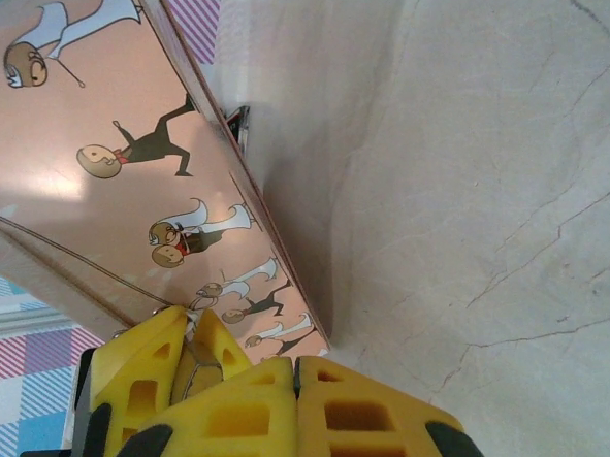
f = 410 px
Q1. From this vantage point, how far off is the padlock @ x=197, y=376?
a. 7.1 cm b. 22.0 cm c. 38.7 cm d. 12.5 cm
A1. d.

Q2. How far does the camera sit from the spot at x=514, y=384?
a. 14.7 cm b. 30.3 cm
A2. a.

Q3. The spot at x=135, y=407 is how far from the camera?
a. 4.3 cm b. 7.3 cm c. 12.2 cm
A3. c.

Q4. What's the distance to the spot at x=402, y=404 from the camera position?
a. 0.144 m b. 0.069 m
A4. b.

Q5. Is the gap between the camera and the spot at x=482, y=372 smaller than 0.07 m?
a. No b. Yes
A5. a.

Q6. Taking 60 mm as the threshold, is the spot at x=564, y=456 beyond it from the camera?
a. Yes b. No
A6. a.

